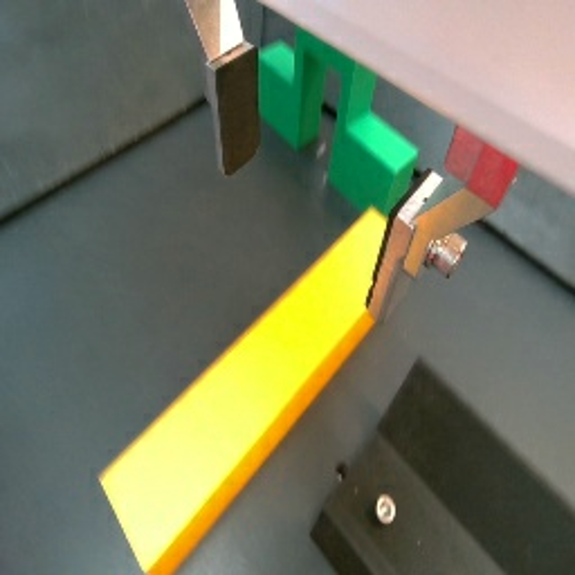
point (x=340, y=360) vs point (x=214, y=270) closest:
point (x=340, y=360)
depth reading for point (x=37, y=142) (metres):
0.271
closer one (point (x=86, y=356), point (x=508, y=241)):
point (x=86, y=356)
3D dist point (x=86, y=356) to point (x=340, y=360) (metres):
0.160
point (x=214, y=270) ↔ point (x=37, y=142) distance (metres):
0.160
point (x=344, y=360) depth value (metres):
0.229
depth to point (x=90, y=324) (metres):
0.232
